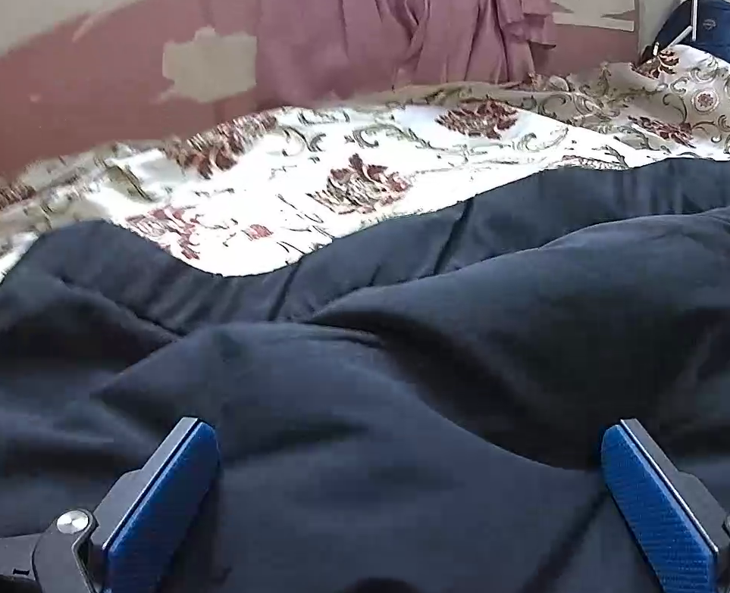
How far away from the viewer does the spot at x=496, y=70 sit (mm)? Return JSON.
Answer:
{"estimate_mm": 947}
Which has the larger distance to the camera, the spot at x=213, y=249 or the spot at x=337, y=12? Return JSON.
Answer:
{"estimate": "spot at x=337, y=12"}
how far away is the spot at x=514, y=73 from the camera in this shot
[mm] Return JSON.
Answer:
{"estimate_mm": 958}
From the camera's point of view, which is nearer: the spot at x=325, y=82 or the spot at x=573, y=140? Return JSON.
Answer:
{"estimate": "spot at x=573, y=140"}
Please report the distance between the lens and the spot at x=145, y=478. [mm] Return JSON.
Answer:
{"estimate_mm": 82}
